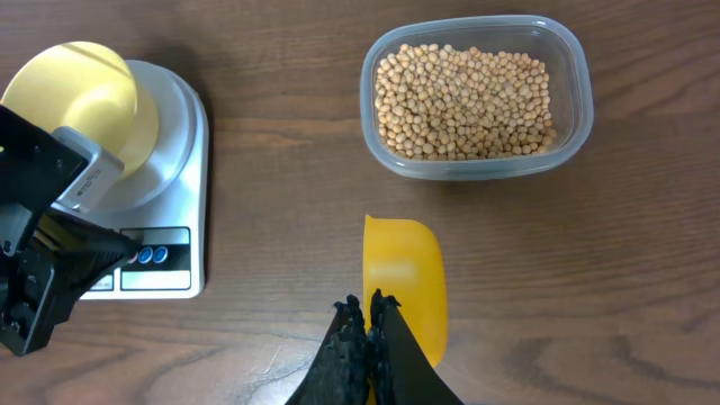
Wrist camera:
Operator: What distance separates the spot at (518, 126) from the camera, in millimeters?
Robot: 289 millimeters
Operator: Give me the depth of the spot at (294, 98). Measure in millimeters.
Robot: 353 millimeters
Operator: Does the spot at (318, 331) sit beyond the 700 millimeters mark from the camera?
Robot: No
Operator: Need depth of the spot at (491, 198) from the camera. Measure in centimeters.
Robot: 31.8 centimeters
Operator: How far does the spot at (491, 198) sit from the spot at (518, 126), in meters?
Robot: 0.065 meters
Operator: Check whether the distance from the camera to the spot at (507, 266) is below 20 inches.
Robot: Yes
